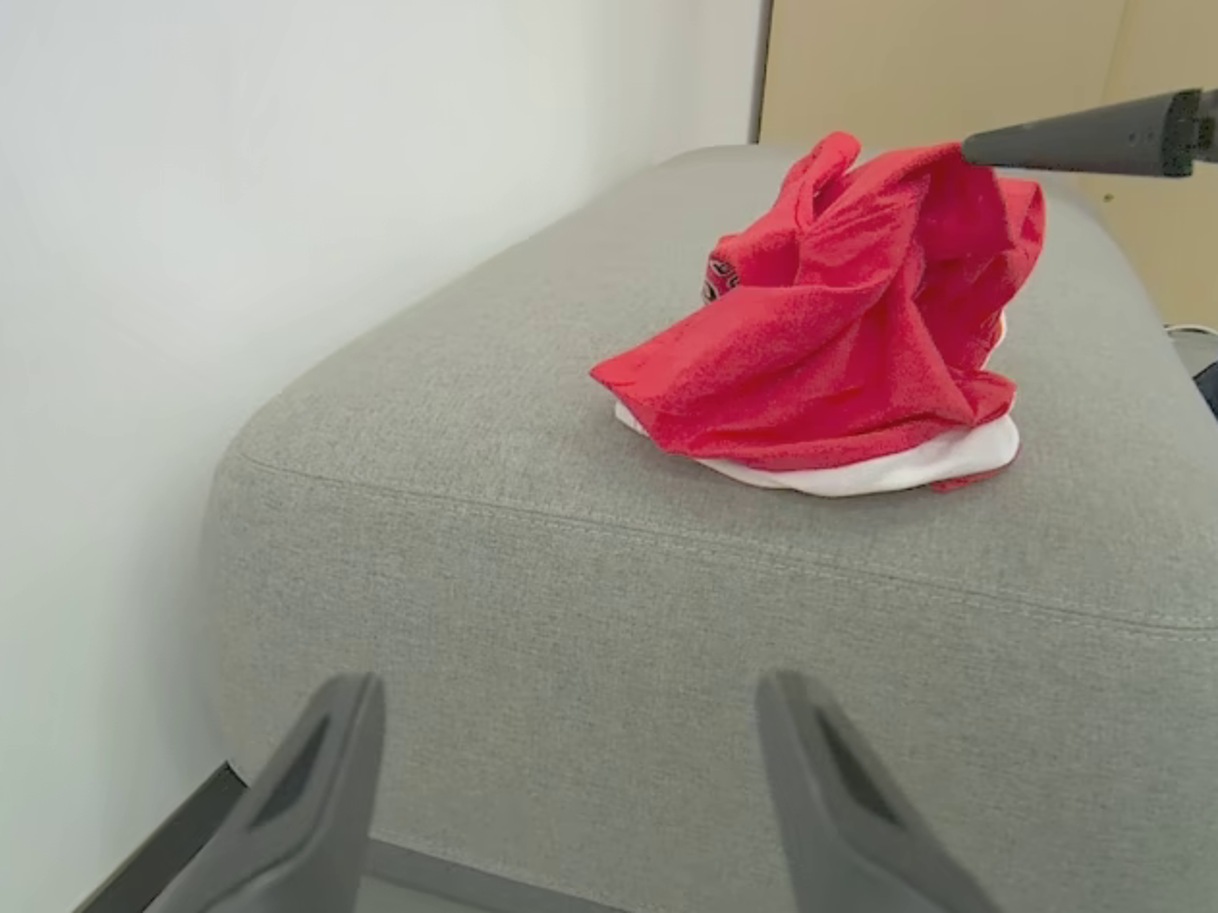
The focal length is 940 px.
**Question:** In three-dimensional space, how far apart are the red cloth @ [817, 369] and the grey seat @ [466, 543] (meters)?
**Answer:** roughly 0.168 m

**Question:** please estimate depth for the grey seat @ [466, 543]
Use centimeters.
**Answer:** roughly 42.0 cm

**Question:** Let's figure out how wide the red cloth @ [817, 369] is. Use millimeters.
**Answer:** roughly 149 mm

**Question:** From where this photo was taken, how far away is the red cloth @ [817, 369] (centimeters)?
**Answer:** roughly 37.1 cm

